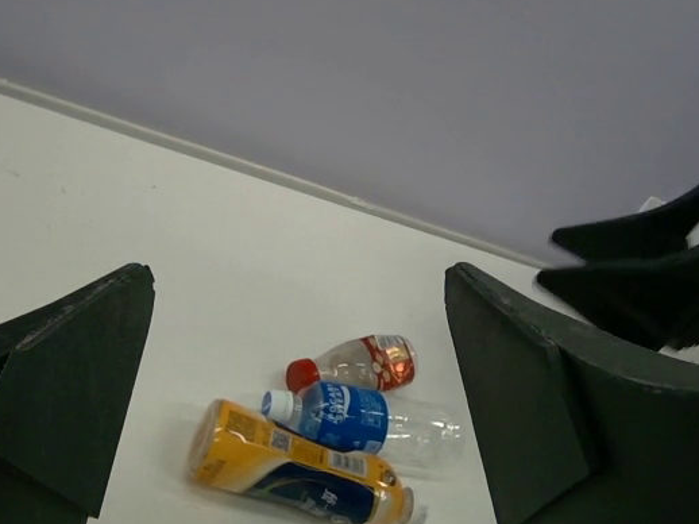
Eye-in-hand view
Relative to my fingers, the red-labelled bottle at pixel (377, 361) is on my right.
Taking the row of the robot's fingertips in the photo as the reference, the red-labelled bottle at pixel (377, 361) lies below it.
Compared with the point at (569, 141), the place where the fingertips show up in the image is lower.
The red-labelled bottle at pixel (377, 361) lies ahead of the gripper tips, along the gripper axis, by 15.0 cm.
